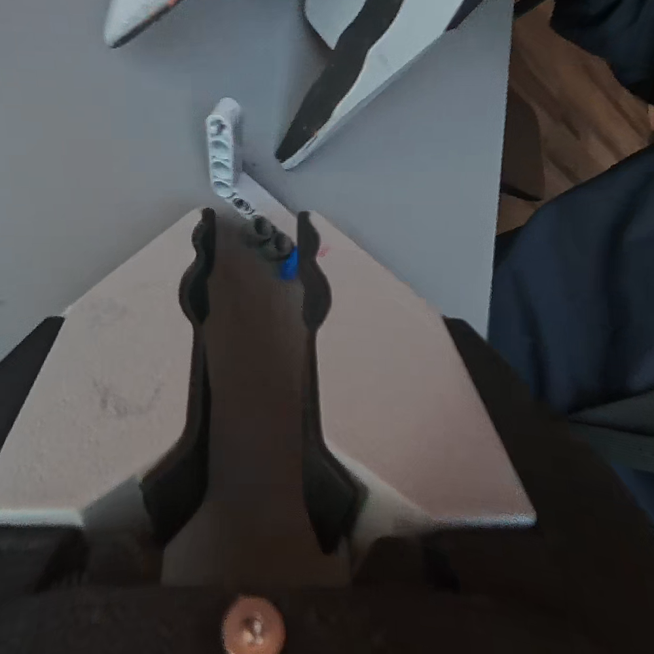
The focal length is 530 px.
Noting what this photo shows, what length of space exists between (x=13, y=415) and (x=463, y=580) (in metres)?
0.062

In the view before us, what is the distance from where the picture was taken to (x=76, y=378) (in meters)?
0.079

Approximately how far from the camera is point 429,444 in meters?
0.077

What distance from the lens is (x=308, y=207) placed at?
18.0 centimetres

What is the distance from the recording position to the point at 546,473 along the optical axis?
75 millimetres

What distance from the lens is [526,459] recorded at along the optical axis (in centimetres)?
7.7

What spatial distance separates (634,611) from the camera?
6.4 cm

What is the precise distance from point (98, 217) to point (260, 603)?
0.106 meters

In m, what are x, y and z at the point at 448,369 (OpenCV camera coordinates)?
(0.019, 0.006, 0.089)

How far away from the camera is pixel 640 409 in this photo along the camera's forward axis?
28.2cm

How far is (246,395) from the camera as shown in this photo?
0.153m

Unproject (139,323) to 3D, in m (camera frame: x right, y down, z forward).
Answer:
(-0.034, -0.001, 0.090)

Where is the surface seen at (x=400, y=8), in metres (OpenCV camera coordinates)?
(0.021, -0.092, 0.146)

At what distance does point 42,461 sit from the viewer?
68 mm
